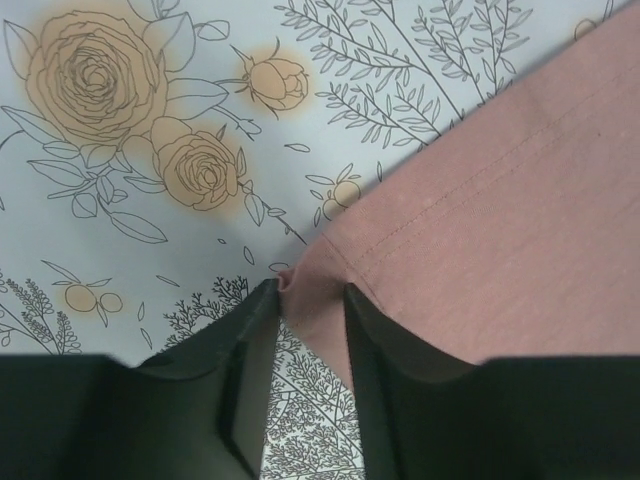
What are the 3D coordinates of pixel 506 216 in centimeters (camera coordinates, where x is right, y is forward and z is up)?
(7.4, 14.9, 1.0)

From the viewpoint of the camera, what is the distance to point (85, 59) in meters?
0.120

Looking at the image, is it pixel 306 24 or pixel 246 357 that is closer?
pixel 246 357

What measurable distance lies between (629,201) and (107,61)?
19.7 cm

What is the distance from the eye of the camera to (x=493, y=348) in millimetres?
169

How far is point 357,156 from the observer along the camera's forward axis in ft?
0.452

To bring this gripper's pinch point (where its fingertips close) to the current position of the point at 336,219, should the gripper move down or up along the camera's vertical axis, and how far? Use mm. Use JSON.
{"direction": "up", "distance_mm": 27}

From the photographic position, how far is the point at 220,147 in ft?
0.434

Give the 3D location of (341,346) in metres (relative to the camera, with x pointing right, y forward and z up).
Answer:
(0.012, 0.161, -0.042)

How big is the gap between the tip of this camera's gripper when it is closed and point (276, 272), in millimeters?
14

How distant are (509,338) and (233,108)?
146 millimetres

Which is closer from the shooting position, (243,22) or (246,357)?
(246,357)

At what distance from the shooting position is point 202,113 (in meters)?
0.128

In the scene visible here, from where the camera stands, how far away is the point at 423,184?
0.462ft

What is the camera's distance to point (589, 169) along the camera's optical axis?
14.8cm

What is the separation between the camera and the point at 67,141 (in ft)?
0.416

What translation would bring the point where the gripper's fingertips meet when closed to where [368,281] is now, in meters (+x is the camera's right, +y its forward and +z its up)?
(0.023, 0.001, 0.004)

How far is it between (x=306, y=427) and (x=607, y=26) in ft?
0.630

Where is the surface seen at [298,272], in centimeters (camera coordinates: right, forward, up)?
(-0.5, 14.6, -1.1)

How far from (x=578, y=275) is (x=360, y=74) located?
0.123 metres

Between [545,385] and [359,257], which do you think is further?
[359,257]

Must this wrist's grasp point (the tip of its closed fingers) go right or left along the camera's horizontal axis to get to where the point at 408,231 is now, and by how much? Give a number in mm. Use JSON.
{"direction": "right", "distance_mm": 37}

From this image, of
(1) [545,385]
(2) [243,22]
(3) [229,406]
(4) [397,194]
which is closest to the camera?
(1) [545,385]

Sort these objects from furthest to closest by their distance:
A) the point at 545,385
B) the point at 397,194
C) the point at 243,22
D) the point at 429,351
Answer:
the point at 397,194 > the point at 243,22 > the point at 429,351 > the point at 545,385

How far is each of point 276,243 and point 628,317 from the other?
0.160 m

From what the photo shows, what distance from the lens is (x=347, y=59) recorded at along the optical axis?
0.417ft

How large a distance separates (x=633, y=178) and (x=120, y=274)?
0.199 m
